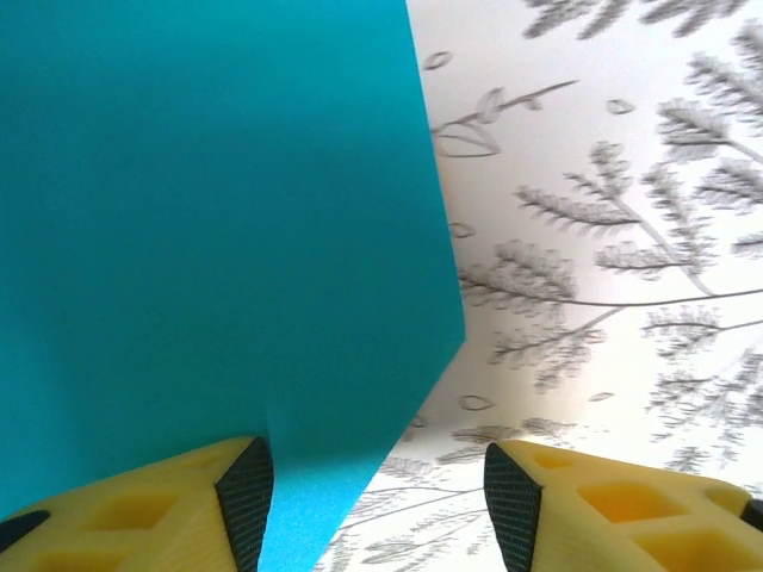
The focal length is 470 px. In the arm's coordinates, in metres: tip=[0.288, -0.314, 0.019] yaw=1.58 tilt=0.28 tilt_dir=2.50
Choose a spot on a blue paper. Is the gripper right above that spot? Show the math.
Blue paper: at (227, 259)
Where the gripper would land: (391, 447)
Error right in the image ≈ -0.029 m
Error up in the image ≈ 0.041 m
Image right, in the arm's axes = (cos(yaw), sin(yaw)) = (cos(1.58), sin(1.58)) = (-0.009, 1.000)
Image up, in the arm's axes = (-sin(yaw), cos(yaw)) = (-1.000, -0.009)
Move = error right × image right + error up × image up = -0.029 × (-0.009, 1.000) + 0.041 × (-1.000, -0.009) = (-0.041, -0.029) m
New position = tip + move = (0.288, -0.314) + (-0.041, -0.029) = (0.247, -0.343) m
Distance to move = √((-0.041)² + (-0.029)²) = 0.050 m
Lined up (within 0.02 m)? 0.050 ≥ 0.02, so no
